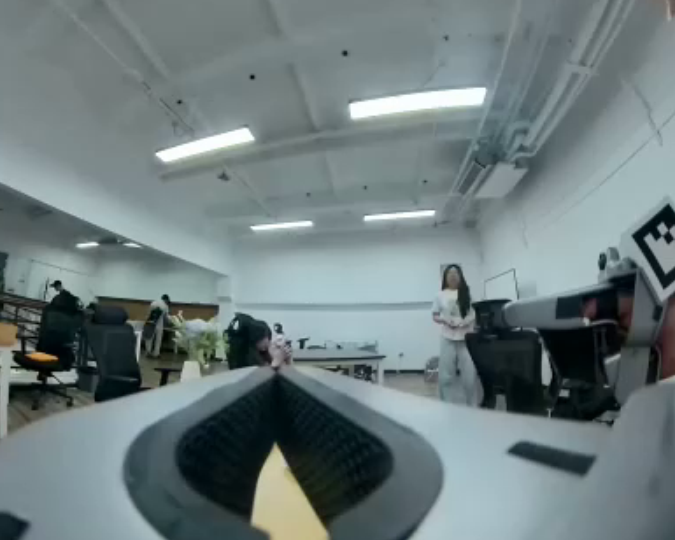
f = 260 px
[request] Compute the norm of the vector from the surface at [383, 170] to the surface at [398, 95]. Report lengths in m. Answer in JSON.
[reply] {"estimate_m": 2.17}
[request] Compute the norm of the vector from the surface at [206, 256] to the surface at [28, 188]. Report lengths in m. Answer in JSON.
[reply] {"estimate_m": 3.44}
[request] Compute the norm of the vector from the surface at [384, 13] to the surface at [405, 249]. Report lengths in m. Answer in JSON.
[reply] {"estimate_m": 4.25}
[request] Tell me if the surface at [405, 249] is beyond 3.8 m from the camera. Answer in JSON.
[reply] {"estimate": true}
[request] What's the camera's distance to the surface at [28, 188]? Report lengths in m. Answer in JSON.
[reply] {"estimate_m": 1.46}
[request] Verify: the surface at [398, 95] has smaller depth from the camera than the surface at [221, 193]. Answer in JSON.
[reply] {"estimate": true}
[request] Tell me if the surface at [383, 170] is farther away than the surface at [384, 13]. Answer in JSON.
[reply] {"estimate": true}
